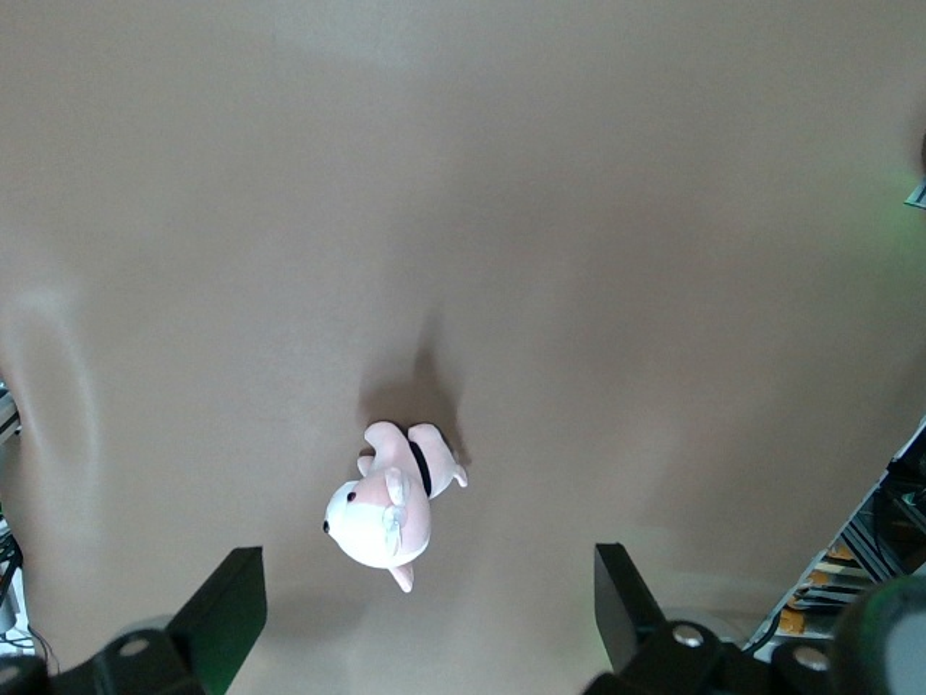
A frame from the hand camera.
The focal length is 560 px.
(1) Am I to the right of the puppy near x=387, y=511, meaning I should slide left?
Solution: yes
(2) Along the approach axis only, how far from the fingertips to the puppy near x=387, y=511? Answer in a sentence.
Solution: Depth-wise, along the approach, the puppy near x=387, y=511 lies in front of the fingers by 16 in.
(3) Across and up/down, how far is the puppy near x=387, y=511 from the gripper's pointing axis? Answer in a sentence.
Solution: The in-plane displacement from the gripper axis to the puppy near x=387, y=511 amounts to 3 in left and 6 in down.
